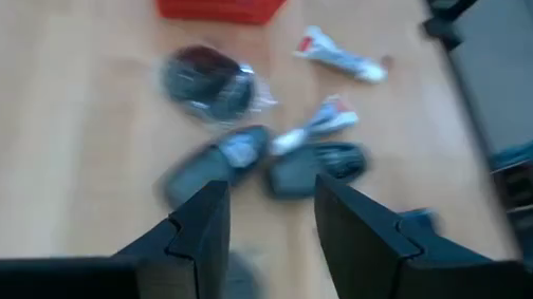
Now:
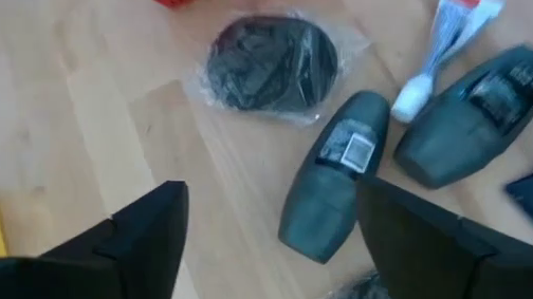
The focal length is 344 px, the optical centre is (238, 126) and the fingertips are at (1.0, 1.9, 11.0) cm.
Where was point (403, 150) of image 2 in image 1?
[271, 166]
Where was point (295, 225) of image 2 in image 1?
[184, 175]
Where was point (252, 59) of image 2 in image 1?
[199, 72]
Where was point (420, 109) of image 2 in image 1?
[290, 148]
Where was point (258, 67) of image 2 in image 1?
[201, 78]
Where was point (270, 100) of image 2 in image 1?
[201, 101]
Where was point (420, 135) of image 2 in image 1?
[283, 160]
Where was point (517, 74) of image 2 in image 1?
[348, 152]
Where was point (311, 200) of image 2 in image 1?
[202, 163]
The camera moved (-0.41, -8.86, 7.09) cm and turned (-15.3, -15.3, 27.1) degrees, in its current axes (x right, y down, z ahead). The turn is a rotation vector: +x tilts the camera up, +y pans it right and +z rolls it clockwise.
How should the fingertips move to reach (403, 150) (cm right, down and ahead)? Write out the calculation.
Same point in image 1: (271, 166)
Lens distortion: small
With the camera's turn undone = (271, 166) rotated by (15.3, 15.3, -27.1) degrees = (360, 32)
Disparity in y = 32 - 150 = -118 px
Pixels from centre = 32 - 126 = -94 px
Depth = (focal length * move down - pixels from centre * move ahead) / disparity = (344 * (-8.86) - (-94) * 7.09) / (-118) = (-3047.84 - (-666.46)) / (-118) = -2381.38 / (-118) = 20.2 cm
Right of the camera = (x - centre x) * depth / focal length = (403 - 238) * 20.2 / 344 = 9.7 cm
Down from the camera = (y - centre y) * depth / focal length = (150 - 126) * 20.2 / 344 = 1.4 cm
Offset = (right, down, depth) - fingertips = (9.7, 1.4, 20.2) - (1.0, 1.9, 11.0) = (8.7, -0.5, 9.2) cm
Between the fingers? no
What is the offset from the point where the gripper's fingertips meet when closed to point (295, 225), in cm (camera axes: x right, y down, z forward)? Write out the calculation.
Same point in image 1: (184, 175)
Lens distortion: small
With the camera's turn undone = (184, 175) rotated by (15.3, 15.3, -27.1) degrees = (280, 83)
Disparity in y = 83 - 225 = -142 px
Pixels from centre = 83 - 126 = -43 px
Depth = (focal length * move down - pixels from centre * move ahead) / disparity = (344 * (-8.86) - (-43) * 7.09) / (-142) = (-3047.84 - (-304.87)) / (-142) = -2742.97 / (-142) = 19.3 cm
Right of the camera = (x - centre x) * depth / focal length = (295 - 238) * 19.3 / 344 = 3.2 cm
Down from the camera = (y - centre y) * depth / focal length = (225 - 126) * 19.3 / 344 = 5.6 cm
Offset = (right, down, depth) - fingertips = (3.2, 5.6, 19.3) - (1.0, 1.9, 11.0) = (2.2, 3.7, 8.3) cm
Between the fingers? no
